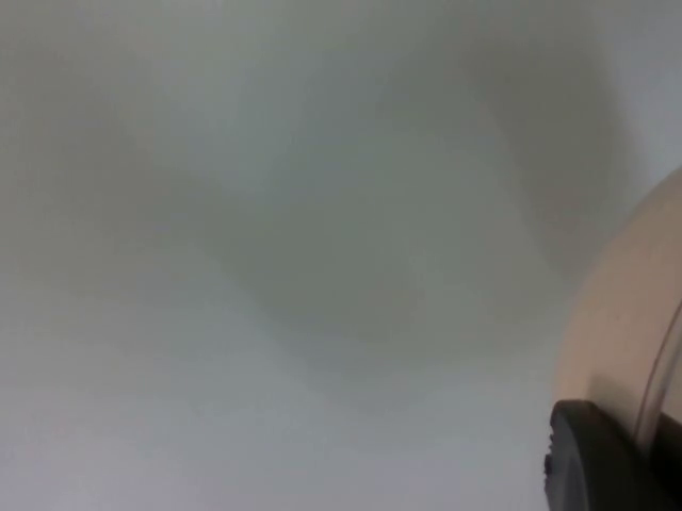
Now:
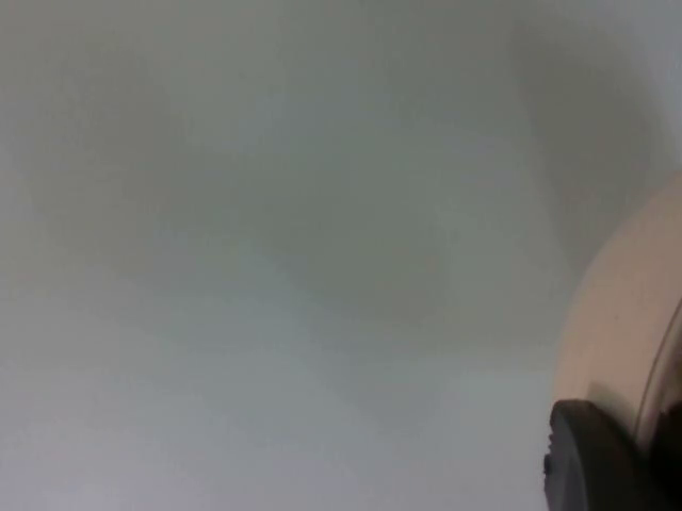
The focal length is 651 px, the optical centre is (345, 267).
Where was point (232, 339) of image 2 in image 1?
[167, 338]
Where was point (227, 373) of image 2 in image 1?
[167, 373]
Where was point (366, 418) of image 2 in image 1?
[317, 397]
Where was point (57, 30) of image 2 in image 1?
out of view
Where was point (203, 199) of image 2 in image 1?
[111, 199]
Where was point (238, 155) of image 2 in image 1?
[140, 149]
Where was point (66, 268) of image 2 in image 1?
out of view
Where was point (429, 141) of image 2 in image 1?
[338, 106]
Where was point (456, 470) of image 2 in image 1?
[416, 433]
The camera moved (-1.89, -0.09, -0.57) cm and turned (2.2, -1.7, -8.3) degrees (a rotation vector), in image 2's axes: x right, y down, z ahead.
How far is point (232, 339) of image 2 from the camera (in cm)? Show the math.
In image 1: (167, 338)
Lens distortion: small
Without the rotation = (167, 338) rotated by (-2.2, 1.7, 8.3) degrees = (177, 338)
Disparity in x = 177 - 232 = -55 px
Pixels from centre = 177 - 345 = -168 px
Depth = (focal length · move right - pixels from centre · move ahead) / disparity = (651 · (-1.89) - (-168) · (-0.57)) / (-55) = (-1230.39 - 95.76) / (-55) = -1326.15 / (-55) = 24.1 cm
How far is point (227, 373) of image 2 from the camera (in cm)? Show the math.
In image 1: (167, 373)
Lens distortion: small
Without the rotation = (167, 373) rotated by (-2.2, 1.7, 8.3) degrees = (171, 372)
Disparity in x = 171 - 227 = -56 px
Pixels from centre = 171 - 345 = -174 px
Depth = (focal length · move right - pixels from centre · move ahead) / disparity = (651 · (-1.89) - (-174) · (-0.57)) / (-56) = (-1230.39 - 99.18) / (-56) = -1329.57 / (-56) = 23.7 cm
